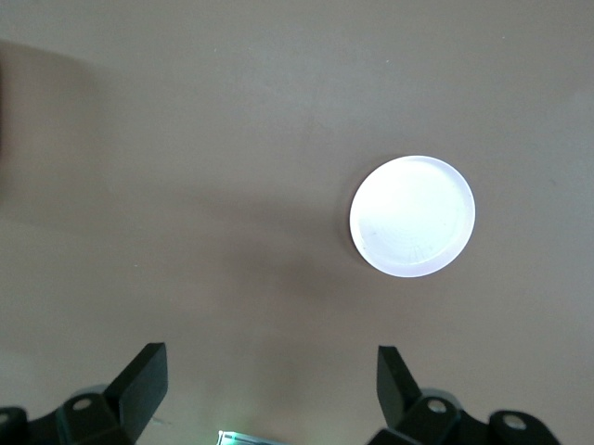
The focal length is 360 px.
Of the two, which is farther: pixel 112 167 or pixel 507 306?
pixel 507 306

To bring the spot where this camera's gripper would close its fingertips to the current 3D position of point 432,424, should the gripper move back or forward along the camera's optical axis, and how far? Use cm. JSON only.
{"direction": "back", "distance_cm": 6.6}

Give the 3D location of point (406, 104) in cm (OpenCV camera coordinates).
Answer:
(15.3, -17.2, 51.2)

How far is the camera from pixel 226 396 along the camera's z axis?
0.631 meters

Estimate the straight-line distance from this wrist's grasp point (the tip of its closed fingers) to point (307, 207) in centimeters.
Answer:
39.6

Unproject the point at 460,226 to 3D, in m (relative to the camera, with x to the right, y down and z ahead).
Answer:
(0.246, 0.004, 0.545)

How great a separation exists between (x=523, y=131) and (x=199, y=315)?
0.576m

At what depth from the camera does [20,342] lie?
61.2 centimetres

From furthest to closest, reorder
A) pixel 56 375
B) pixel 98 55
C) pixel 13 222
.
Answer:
pixel 56 375 > pixel 13 222 > pixel 98 55

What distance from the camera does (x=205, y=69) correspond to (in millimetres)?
506

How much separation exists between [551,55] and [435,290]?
376mm

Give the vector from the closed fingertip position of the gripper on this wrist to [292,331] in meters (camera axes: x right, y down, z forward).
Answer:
(0.000, 0.120, 0.435)

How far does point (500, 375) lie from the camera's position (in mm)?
612

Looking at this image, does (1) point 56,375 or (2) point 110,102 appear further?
(1) point 56,375

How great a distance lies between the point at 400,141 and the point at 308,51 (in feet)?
0.598

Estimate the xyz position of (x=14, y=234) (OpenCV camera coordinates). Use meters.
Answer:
(-0.454, 0.016, 0.567)

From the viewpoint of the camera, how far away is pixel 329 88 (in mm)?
509

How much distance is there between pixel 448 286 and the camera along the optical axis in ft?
1.887

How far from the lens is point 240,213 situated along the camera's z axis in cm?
55.4

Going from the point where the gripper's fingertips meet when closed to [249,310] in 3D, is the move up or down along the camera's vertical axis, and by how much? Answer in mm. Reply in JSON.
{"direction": "down", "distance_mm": 82}

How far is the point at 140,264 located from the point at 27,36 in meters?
0.360

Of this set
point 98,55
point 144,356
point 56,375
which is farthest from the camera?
point 56,375

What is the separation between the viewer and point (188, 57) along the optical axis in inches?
19.80

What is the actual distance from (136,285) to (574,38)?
73.9 cm

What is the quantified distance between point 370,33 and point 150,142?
351 millimetres

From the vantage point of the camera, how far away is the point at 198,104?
517 mm

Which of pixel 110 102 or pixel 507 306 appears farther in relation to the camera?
pixel 507 306
